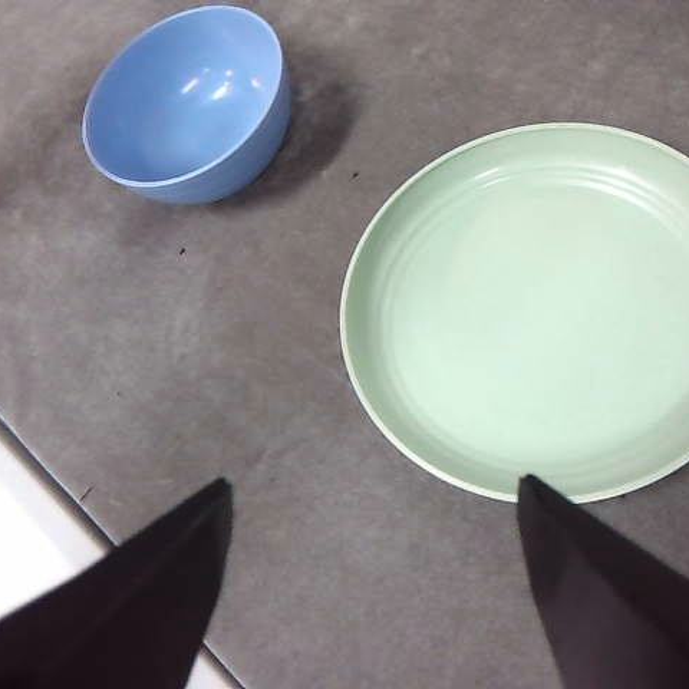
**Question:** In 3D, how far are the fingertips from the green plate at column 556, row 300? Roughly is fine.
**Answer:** 23 centimeters

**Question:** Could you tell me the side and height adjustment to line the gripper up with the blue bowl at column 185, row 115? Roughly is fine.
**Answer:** 13 centimeters left, 6 centimeters up

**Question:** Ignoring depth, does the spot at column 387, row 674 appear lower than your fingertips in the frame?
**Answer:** yes

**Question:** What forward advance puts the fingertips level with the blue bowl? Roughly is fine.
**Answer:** 37 centimeters

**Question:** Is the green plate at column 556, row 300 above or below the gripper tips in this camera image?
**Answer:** above

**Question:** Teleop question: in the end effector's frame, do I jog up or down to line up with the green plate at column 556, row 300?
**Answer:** down

